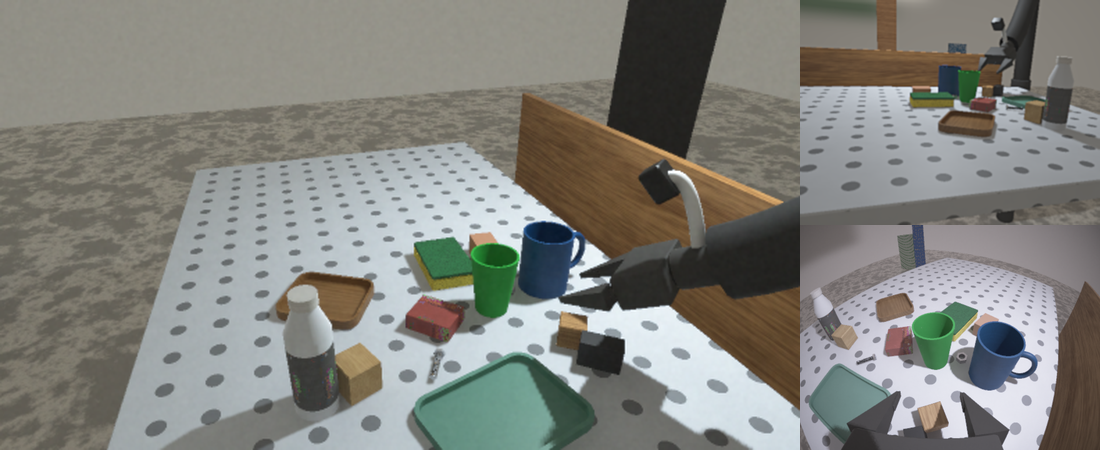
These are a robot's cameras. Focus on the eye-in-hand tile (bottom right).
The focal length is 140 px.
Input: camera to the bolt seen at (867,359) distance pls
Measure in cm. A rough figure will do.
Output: 25 cm
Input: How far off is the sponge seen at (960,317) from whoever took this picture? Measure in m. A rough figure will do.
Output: 0.33 m
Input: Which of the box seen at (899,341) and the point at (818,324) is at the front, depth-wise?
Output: The box seen at (899,341)
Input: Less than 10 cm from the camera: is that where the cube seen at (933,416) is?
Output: No
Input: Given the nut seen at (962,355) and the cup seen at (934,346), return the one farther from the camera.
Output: The nut
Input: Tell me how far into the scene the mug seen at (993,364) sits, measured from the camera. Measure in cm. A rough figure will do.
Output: 18 cm
